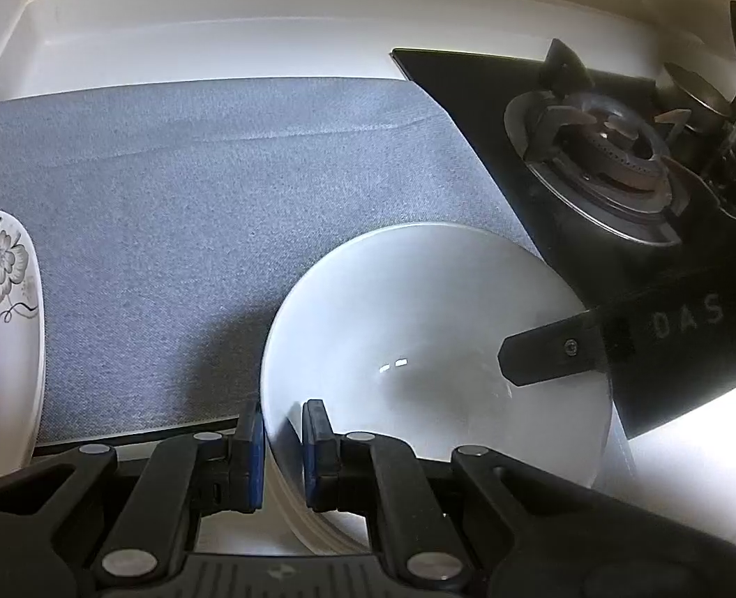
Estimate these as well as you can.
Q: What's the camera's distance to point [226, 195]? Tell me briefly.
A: Close to 318 millimeters.
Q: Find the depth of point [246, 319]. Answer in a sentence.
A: Point [246, 319] sits about 274 millimeters away.
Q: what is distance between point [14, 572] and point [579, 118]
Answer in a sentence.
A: I'd say 434 millimeters.
